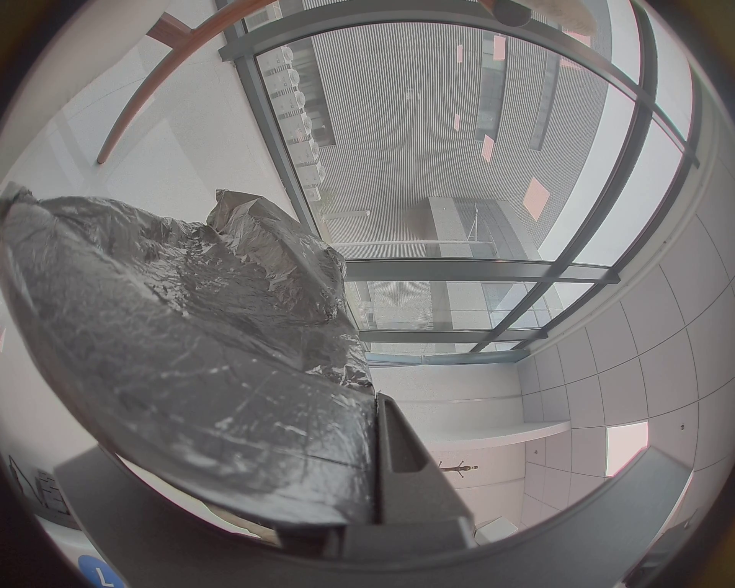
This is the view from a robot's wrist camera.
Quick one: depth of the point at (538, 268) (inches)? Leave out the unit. 52.3
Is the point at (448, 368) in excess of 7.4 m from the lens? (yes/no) No
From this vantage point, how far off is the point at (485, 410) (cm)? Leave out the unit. 295.4
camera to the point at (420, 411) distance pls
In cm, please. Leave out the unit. 306.8
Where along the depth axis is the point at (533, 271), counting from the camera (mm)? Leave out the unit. 1333
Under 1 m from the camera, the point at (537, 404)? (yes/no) No
